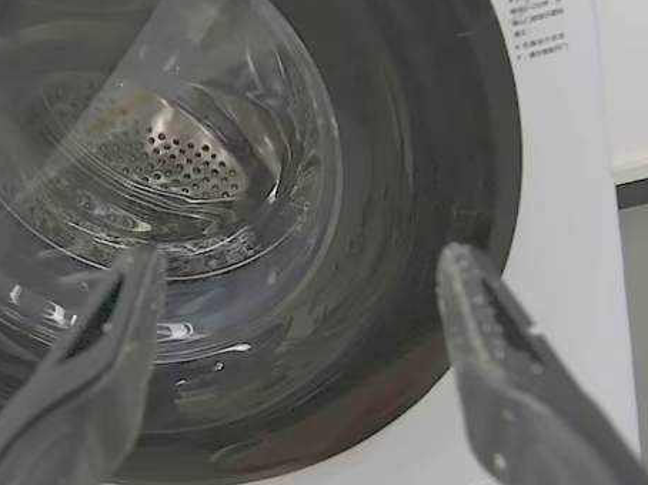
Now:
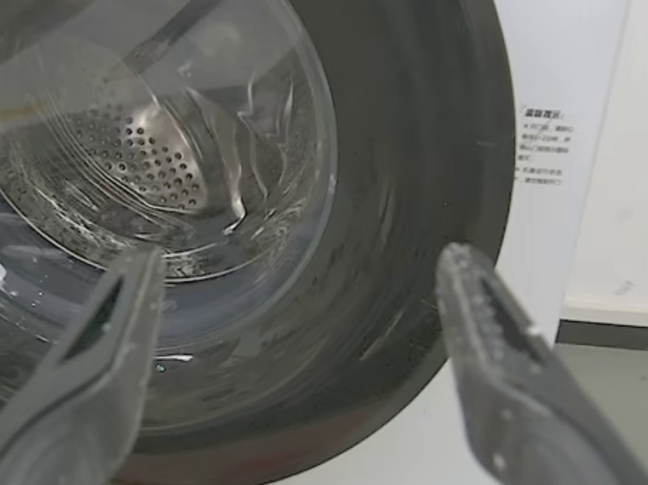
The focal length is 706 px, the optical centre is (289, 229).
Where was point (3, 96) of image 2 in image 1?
[8, 149]
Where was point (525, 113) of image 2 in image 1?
out of view
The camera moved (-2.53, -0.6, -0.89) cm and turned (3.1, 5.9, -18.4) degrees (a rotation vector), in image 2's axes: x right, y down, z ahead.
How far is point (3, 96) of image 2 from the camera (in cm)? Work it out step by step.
Same point in image 1: (8, 149)
Lens distortion: small
Without the rotation = (8, 149) rotated by (-3.1, -5.9, 18.4) degrees = (-40, 85)
Parallax in x = -40 − 3 = -43 px
Pixels from centre = -40 − 289 = -329 px
Depth = (focal length × move right − pixels from centre × move ahead) ÷ parallax = (706 × (-2.53) − (-329) × (-0.89)) ÷ (-43) = (-1786.18 − 292.81) ÷ (-43) = -2078.99 ÷ (-43) = 48.3 cm
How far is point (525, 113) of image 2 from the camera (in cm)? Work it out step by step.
Same point in image 1: out of view, so can't triangulate
Depth by eye ≈ 41.5 cm
